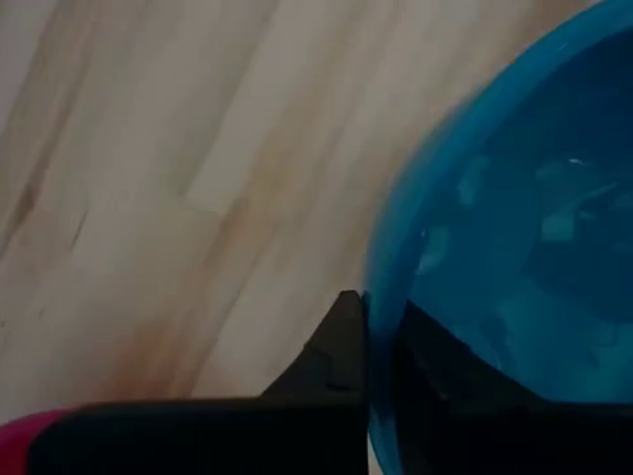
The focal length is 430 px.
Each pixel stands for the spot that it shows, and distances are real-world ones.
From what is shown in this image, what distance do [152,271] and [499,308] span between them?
17.2cm

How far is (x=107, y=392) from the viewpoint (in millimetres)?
236

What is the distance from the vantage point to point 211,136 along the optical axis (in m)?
0.22

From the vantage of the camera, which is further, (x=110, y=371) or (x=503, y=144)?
(x=110, y=371)

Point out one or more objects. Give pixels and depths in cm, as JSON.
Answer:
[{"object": "round blue plastic bowl", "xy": [570, 226], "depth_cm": 14.5}]

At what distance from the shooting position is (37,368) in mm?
233

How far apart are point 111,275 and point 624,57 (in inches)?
9.27

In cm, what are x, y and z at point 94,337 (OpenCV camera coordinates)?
(-11.7, 5.3, 23.3)

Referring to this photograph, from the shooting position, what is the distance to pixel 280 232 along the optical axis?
230mm

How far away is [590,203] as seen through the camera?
0.470ft

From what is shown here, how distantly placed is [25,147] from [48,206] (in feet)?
0.10

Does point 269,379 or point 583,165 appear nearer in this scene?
point 583,165

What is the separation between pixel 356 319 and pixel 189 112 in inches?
6.86

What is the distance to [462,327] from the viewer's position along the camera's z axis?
5.68 inches

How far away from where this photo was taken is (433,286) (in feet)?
0.46

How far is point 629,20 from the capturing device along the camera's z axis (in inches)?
3.41

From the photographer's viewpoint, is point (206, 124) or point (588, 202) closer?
point (588, 202)

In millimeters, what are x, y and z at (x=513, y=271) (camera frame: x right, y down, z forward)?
(71, 12, 147)
